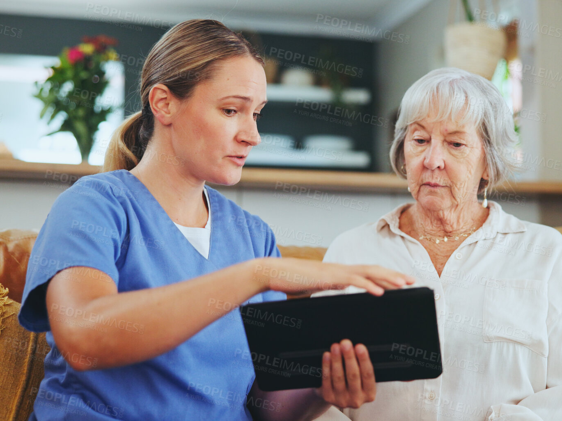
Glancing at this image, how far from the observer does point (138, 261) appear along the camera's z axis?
0.97 metres

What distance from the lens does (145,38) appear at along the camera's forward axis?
16.2ft

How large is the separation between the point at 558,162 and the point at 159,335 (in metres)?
2.32

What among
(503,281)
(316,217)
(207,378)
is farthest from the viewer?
(316,217)

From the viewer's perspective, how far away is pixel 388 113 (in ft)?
15.6

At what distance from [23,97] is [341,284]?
15.3ft

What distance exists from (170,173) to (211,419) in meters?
0.46

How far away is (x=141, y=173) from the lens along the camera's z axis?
1104 millimetres

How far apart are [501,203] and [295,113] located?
2957mm

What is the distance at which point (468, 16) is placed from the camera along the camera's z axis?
2.48m

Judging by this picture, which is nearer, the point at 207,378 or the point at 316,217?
the point at 207,378

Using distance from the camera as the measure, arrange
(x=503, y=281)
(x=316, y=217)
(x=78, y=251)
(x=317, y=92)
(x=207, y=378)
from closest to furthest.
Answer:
(x=78, y=251) < (x=207, y=378) < (x=503, y=281) < (x=316, y=217) < (x=317, y=92)

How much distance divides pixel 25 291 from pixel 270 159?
12.5ft

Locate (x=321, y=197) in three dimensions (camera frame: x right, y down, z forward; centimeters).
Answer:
(15, -5, 208)

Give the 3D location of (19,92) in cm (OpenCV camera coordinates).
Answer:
(-214, -97, 475)

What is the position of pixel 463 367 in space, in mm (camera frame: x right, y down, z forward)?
(385, 333, 1160)

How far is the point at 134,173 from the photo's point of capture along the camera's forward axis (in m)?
1.11

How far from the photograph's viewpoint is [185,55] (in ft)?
3.50

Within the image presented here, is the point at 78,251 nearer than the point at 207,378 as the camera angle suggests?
Yes

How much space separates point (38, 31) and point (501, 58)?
12.9 ft

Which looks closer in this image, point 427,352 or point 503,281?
point 427,352

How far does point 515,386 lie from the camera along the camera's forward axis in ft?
3.68

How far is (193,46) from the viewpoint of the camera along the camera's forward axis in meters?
1.07
